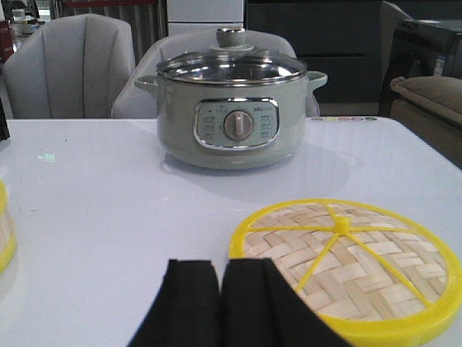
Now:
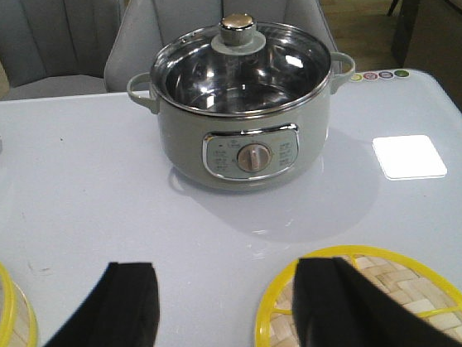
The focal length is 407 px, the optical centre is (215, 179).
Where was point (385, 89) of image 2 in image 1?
[357, 125]
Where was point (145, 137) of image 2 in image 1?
[142, 142]
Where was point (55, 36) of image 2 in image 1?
[70, 108]
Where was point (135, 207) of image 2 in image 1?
[126, 179]
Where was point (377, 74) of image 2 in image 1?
[349, 118]
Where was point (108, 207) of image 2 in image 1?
[100, 179]
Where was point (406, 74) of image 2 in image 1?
[375, 119]
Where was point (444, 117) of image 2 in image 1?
[408, 141]
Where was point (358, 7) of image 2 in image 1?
hidden
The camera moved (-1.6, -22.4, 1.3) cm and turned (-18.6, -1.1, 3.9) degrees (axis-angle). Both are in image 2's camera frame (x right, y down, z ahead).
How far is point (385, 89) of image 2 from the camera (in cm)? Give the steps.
Same point in image 1: (357, 125)
Lens distortion: small
Without the rotation = (357, 125) rotated by (18.6, 1.1, -3.9) degrees = (373, -33)
Parallax in y = -33 − 89 = -122 px
Pixels from centre = -33 − 179 = -212 px
Depth = (focal length × move down − pixels from centre × move ahead) ÷ parallax = (407 × (-22.4) − (-212) × 1.3) ÷ (-122) = (-9116.8 − (-275.6)) ÷ (-122) = -8841.2 ÷ (-122) = 72.5 cm
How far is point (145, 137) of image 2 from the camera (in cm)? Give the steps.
Same point in image 1: (142, 142)
Lens distortion: small
Without the rotation = (142, 142) rotated by (18.6, 1.1, -3.9) degrees = (137, 6)
Parallax in y = 6 − 137 = -131 px
Pixels from centre = 6 − 179 = -173 px
Depth = (focal length × move down − pixels from centre × move ahead) ÷ parallax = (407 × (-22.4) − (-173) × 1.3) ÷ (-131) = (-9116.8 − (-224.9)) ÷ (-131) = -8891.9 ÷ (-131) = 67.9 cm
